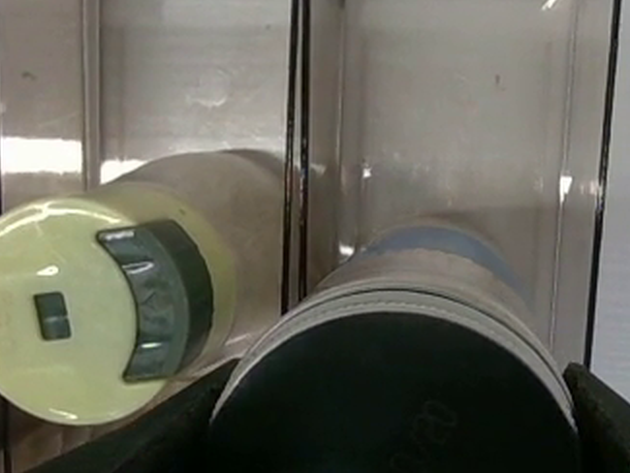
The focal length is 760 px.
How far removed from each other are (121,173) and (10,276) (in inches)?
4.49

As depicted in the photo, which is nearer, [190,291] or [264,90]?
[190,291]

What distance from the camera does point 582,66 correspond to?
24.0 cm

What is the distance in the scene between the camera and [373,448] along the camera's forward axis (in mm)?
104

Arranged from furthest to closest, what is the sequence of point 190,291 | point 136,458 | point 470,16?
point 470,16
point 190,291
point 136,458

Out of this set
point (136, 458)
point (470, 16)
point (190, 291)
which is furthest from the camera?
point (470, 16)

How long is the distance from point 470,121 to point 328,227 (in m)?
0.06

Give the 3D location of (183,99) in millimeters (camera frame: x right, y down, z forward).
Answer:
(-42, -45, 262)

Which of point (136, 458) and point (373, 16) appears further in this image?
point (373, 16)

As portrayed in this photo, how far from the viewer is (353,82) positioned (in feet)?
0.83

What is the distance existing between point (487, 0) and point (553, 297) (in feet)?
0.33

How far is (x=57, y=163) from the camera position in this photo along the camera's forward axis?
0.27 meters

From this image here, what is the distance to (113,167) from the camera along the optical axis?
0.27 m

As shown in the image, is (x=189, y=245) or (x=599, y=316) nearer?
(x=189, y=245)

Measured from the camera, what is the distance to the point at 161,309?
0.16m

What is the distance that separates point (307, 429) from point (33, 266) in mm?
76

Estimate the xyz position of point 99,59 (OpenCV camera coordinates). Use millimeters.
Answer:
(-69, -58, 265)

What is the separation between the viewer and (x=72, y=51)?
0.874 feet

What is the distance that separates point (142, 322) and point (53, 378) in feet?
0.07

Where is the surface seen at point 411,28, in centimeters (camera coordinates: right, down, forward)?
(3.2, -6.7, 24.8)

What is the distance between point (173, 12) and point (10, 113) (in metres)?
0.07

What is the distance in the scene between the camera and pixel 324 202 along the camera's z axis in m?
0.26

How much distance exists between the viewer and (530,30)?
0.792ft
